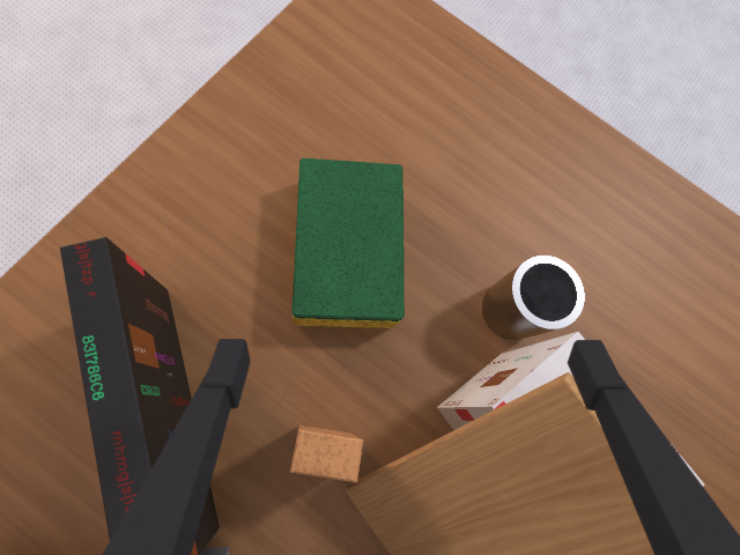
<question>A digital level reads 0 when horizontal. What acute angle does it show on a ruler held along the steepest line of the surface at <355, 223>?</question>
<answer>About 0 degrees</answer>
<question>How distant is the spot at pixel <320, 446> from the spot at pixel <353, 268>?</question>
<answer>About 0.096 m</answer>
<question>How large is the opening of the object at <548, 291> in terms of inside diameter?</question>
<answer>About 0.031 m</answer>
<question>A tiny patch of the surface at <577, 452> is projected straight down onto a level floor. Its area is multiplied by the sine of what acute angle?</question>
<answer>About 36 degrees</answer>
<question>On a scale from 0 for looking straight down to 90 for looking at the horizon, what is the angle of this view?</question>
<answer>About 17 degrees</answer>
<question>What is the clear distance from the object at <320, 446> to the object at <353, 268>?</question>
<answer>About 0.054 m</answer>
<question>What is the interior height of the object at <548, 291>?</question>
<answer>About 0.046 m</answer>
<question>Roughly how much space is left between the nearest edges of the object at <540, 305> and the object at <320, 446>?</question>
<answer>About 0.101 m</answer>
